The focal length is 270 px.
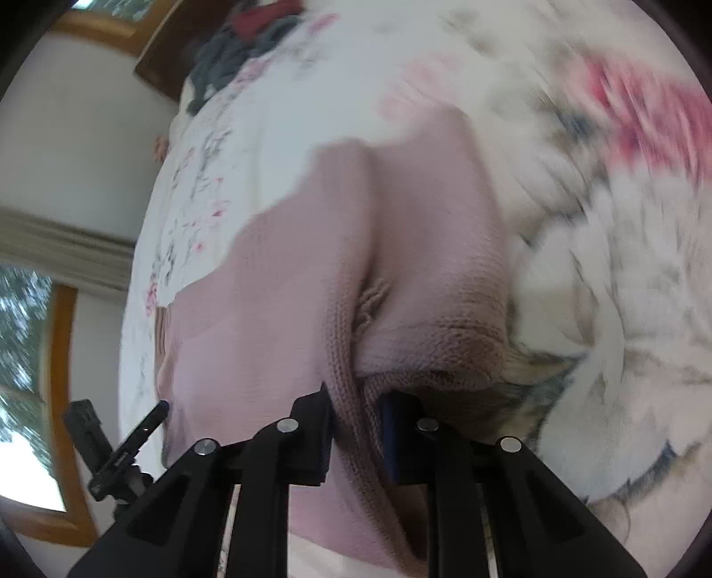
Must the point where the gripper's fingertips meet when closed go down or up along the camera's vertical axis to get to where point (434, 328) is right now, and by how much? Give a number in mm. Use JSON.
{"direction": "up", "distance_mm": 27}

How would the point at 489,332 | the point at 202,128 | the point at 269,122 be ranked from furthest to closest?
the point at 202,128 > the point at 269,122 > the point at 489,332

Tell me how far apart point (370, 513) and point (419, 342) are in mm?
79

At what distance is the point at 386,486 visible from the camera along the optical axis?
9.6 centimetres

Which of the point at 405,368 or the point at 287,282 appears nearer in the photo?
the point at 405,368

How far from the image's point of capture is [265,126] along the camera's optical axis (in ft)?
1.07

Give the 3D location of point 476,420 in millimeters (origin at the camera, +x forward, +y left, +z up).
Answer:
(102, -52, -52)

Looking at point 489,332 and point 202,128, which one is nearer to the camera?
point 489,332

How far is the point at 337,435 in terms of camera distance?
9.4 centimetres

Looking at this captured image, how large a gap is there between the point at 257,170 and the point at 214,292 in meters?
0.17

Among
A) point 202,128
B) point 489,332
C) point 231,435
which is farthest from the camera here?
point 202,128

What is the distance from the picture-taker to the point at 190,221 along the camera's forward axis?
439mm

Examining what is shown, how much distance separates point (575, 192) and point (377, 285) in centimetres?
10.7

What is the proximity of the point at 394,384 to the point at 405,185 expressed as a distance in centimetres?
10.3

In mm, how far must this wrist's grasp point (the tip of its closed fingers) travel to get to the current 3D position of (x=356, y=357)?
29

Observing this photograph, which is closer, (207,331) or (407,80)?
(407,80)

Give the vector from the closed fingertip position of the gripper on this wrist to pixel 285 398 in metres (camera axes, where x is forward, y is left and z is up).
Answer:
(0.036, 0.047, -0.027)

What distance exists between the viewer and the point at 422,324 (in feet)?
0.29

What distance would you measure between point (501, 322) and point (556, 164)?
8.9cm

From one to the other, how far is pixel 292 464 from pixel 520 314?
0.10 meters

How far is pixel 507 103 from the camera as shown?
0.11m

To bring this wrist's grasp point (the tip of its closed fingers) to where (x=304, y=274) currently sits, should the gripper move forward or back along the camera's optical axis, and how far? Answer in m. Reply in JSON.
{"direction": "forward", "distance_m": 0.047}

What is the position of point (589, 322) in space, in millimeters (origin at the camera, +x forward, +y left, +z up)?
(79, -93, -9)

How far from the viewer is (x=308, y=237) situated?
179 mm

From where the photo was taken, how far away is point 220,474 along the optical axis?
59mm

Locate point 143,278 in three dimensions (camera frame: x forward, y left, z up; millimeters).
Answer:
(620, 627, 65)

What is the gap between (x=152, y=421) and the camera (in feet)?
0.74
